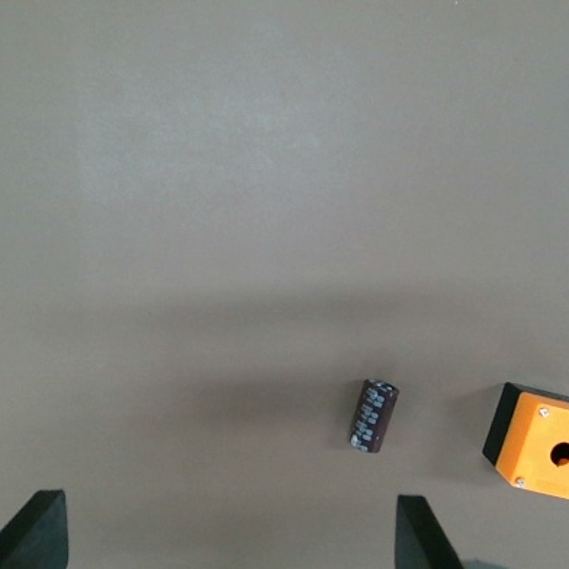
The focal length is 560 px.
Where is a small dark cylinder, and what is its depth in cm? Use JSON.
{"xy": [375, 415], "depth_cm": 51.1}
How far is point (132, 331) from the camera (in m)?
0.51
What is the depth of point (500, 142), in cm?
49.8
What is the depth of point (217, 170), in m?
0.49
